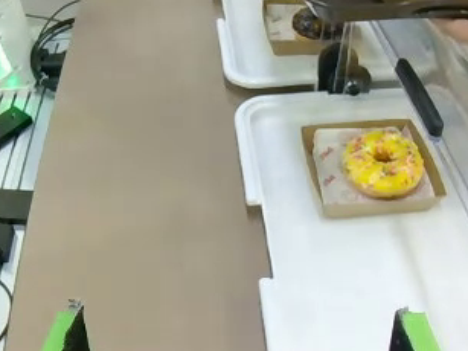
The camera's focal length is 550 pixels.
Q: Does a 2 inches opening suffice to grasp the donut at column 383, row 164 across its width? Yes or no?
A: No.
Q: Estimate the camera's range to the donut at column 383, row 164.
A: ~23.9 inches.
